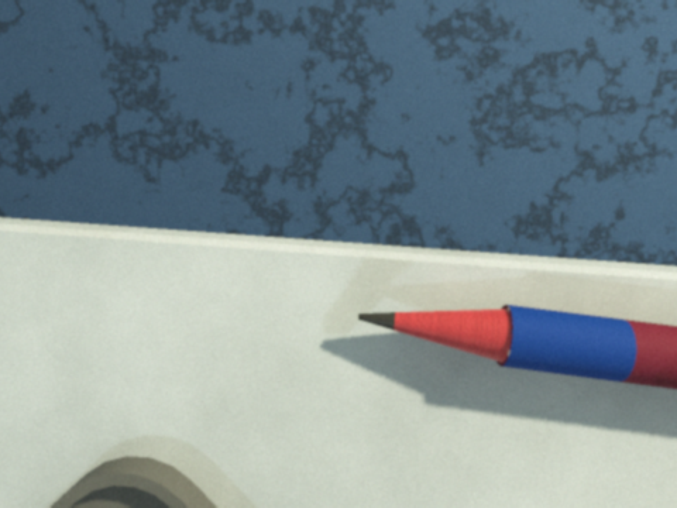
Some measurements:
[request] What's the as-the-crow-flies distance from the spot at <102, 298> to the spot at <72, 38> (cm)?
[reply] 102.8 centimeters
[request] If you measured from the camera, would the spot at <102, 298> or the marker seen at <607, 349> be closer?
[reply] the marker seen at <607, 349>
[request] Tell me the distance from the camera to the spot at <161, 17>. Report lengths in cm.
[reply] 97.8 centimeters
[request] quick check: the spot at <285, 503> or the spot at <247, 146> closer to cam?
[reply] the spot at <285, 503>
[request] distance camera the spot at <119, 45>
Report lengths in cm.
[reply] 98.7 centimeters
